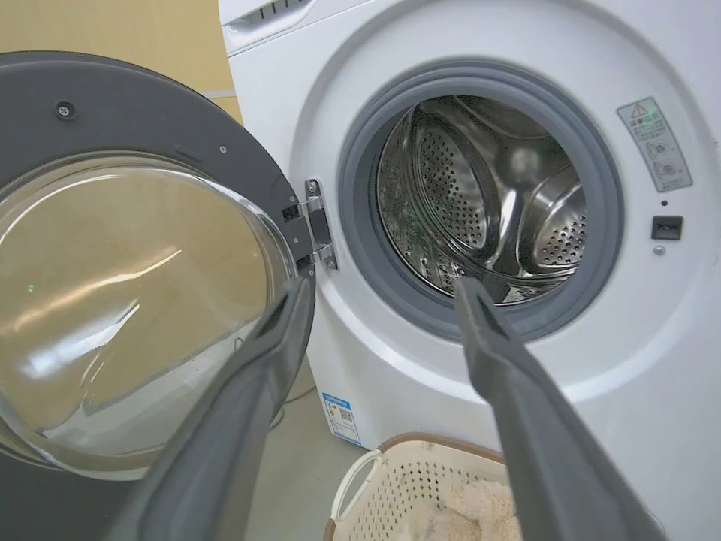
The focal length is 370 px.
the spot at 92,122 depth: 36.8 cm
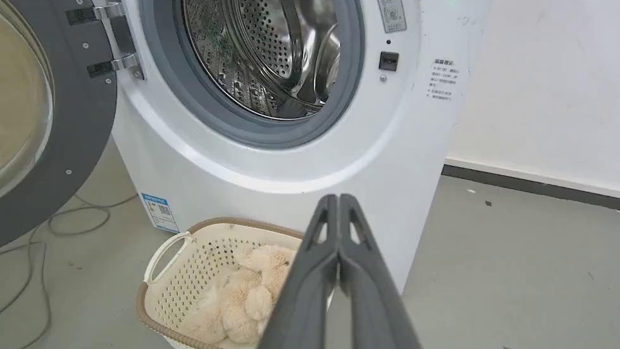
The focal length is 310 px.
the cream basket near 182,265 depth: 59.3 cm
